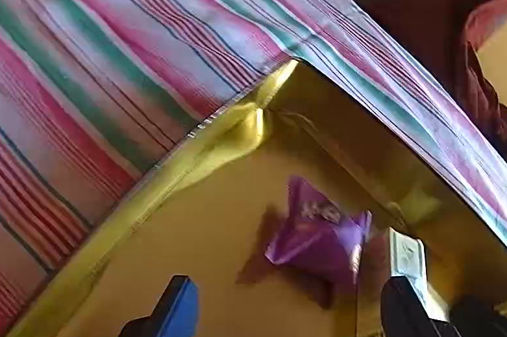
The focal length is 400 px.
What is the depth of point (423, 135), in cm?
36.8
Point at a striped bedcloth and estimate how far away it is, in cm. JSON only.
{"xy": [21, 17], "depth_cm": 20.1}
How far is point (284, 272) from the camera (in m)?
0.217
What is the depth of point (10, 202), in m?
0.154
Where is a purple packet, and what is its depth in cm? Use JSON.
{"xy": [317, 240], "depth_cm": 19.6}
